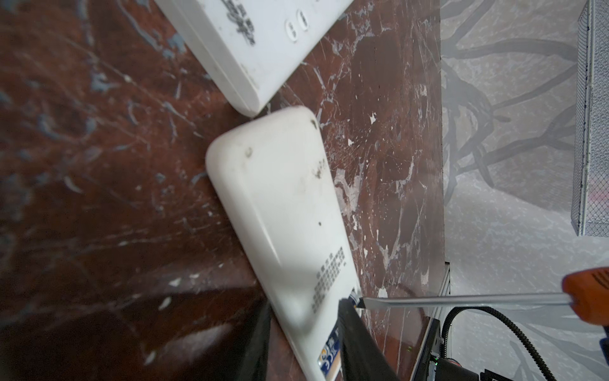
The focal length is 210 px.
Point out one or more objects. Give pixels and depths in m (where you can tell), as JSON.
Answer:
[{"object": "orange-handled screwdriver", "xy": [462, 299]}, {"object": "white remote control", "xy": [283, 211], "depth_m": 0.086}]

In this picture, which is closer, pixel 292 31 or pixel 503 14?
pixel 292 31

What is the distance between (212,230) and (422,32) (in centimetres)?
43.2

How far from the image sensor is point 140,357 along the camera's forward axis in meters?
0.064

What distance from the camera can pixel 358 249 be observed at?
17.2cm

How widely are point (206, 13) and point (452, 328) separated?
792 mm

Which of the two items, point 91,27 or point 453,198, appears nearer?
point 91,27

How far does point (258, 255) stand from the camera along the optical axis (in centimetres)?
8.5

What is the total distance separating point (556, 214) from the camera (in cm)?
44.0

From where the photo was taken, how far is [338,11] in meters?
0.120

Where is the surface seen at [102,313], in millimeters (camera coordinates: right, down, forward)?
(-54, 31, 57)

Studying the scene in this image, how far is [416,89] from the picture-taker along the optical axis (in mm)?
314

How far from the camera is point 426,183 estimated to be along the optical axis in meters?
0.366

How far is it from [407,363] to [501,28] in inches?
24.84

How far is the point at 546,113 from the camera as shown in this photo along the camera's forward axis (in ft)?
1.413

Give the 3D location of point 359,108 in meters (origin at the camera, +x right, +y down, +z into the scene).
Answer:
(0.045, -0.061, 0.173)

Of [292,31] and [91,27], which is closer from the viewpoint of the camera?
[91,27]

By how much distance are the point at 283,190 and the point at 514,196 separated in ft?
2.020
